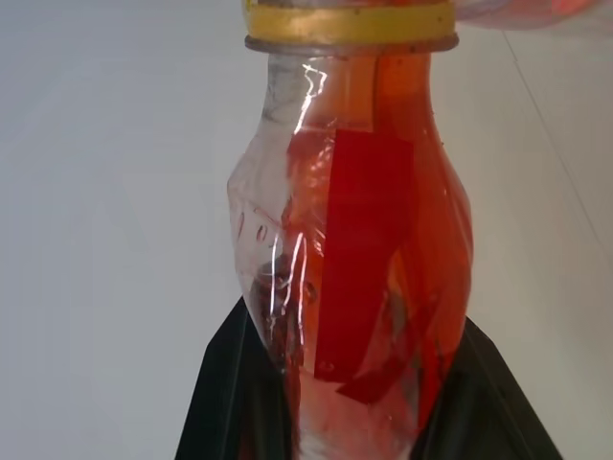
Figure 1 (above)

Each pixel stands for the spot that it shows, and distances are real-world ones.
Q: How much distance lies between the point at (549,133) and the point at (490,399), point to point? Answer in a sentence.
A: The direct distance between the point at (549,133) and the point at (490,399) works out to 0.243 meters.
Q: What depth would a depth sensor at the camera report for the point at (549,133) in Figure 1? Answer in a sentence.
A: From the lens, the point at (549,133) in Figure 1 is about 0.247 meters away.
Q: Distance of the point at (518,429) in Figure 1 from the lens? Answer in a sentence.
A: In camera coordinates, the point at (518,429) in Figure 1 has a depth of 0.060 meters.
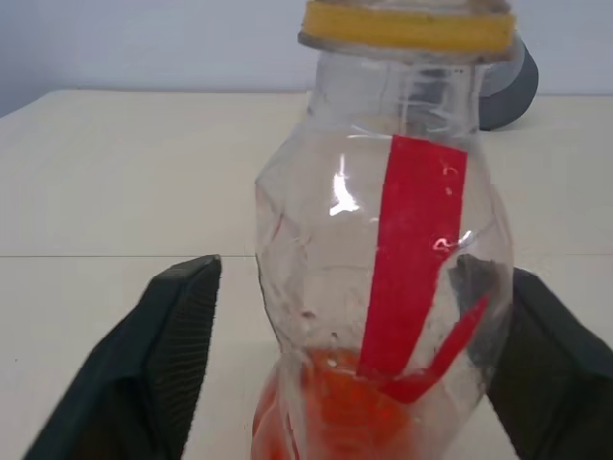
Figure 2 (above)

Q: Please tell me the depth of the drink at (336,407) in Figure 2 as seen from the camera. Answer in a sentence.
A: Relative to the camera, the drink at (336,407) in Figure 2 sits at a depth of 0.090 meters.
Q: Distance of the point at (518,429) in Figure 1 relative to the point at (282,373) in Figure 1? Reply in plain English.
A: Straight-line distance, the point at (282,373) in Figure 1 to the point at (518,429) in Figure 1: 0.040 meters.
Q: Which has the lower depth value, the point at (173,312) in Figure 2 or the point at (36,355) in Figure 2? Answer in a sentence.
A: Measured from the camera, the closer of the point at (173,312) in Figure 2 and the point at (36,355) in Figure 2 is the point at (173,312) in Figure 2.
